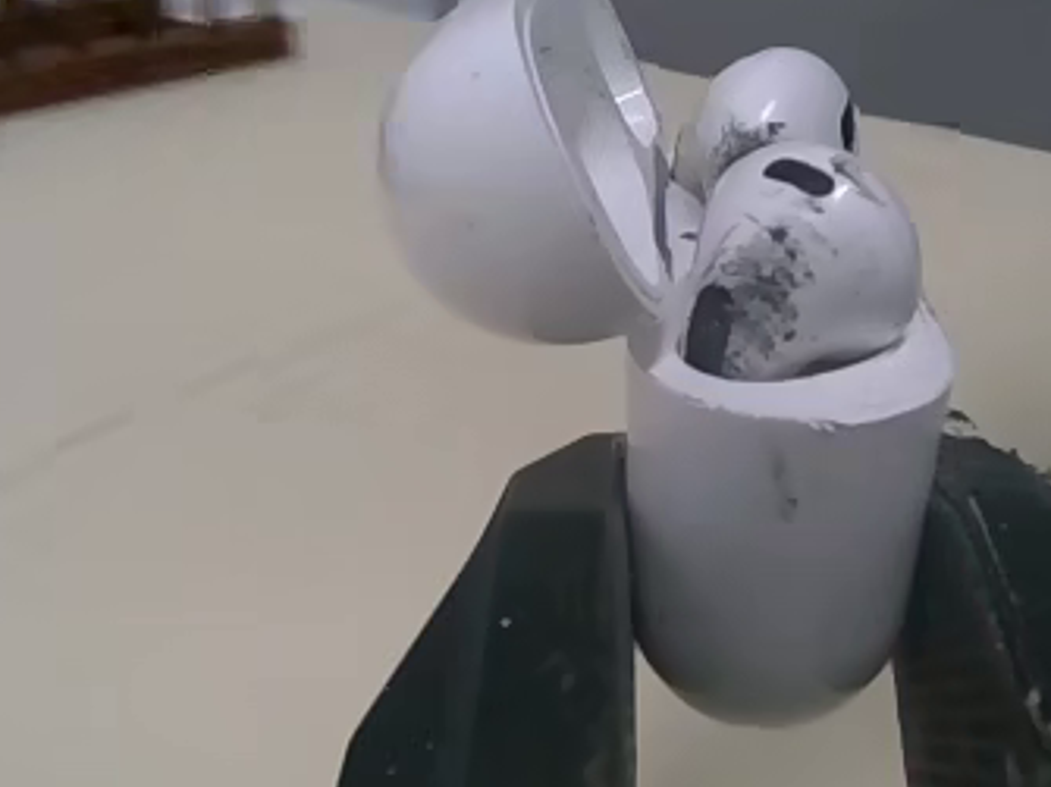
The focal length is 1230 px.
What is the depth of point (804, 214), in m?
0.072
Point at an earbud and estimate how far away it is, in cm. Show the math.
Location: (801, 286)
Endpoints: (694, 263), (917, 263)
Apparent span = 917 - 694 = 223 px
Real span ≈ 1.3 cm
Depth = focal length · real span / apparent span = 1230 · 1.3 / 223 = 7.2 cm
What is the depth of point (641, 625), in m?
0.084
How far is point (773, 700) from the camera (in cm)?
8.0
